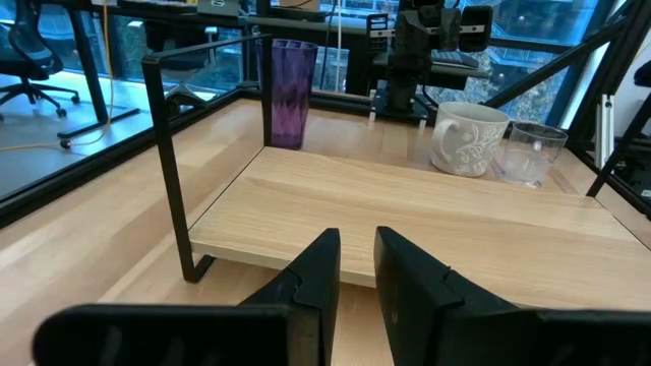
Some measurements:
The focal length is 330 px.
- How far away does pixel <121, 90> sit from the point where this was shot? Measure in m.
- It's roughly 2.686 metres from the lens.
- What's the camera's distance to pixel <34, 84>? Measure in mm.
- 2225 millimetres or so.
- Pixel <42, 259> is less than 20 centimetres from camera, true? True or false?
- false
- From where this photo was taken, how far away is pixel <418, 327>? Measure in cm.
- Estimated at 7.0 centimetres.
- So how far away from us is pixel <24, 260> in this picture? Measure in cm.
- Close to 27.6 centimetres.
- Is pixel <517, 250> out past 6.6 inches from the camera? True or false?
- true
